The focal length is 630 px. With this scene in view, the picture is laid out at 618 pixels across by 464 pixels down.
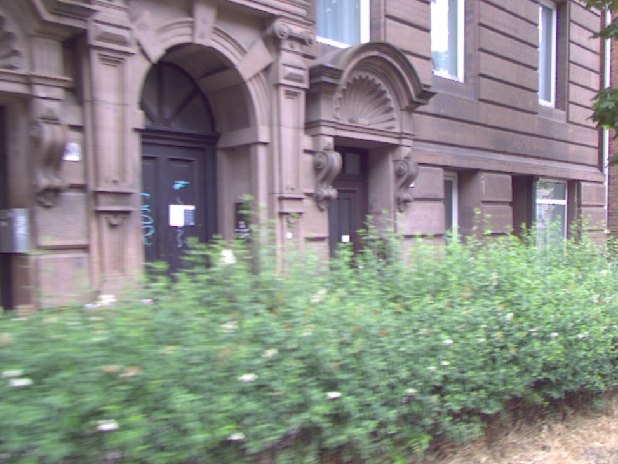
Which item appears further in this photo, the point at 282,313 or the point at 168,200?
the point at 168,200

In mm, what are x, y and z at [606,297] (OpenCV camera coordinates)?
(2237, 482, 4798)

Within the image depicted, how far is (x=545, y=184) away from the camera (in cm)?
1282

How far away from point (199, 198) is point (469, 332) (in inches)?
166

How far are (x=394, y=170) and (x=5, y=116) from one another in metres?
4.73

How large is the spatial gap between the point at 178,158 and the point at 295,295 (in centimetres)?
421

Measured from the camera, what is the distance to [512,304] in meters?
3.80

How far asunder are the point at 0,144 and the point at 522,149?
27.9ft

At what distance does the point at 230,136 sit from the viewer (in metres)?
7.00

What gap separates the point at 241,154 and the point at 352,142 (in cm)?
173

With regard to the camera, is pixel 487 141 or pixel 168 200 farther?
pixel 487 141

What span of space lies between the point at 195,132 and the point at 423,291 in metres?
3.87

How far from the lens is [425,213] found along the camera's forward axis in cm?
869

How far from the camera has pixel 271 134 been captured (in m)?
6.72

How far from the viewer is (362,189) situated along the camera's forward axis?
27.7 feet

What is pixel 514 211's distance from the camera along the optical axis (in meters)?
11.7

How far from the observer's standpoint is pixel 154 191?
660 centimetres

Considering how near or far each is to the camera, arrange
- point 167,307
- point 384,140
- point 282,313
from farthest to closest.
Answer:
point 384,140 → point 282,313 → point 167,307

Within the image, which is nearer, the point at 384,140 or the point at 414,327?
the point at 414,327

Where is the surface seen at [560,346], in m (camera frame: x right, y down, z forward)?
(1.59, 0.70, 4.00)

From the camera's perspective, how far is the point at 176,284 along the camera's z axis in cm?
268

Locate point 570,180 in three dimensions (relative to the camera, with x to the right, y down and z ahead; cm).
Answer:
(515, -96, 1266)

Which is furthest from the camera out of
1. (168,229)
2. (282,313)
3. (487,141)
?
(487,141)
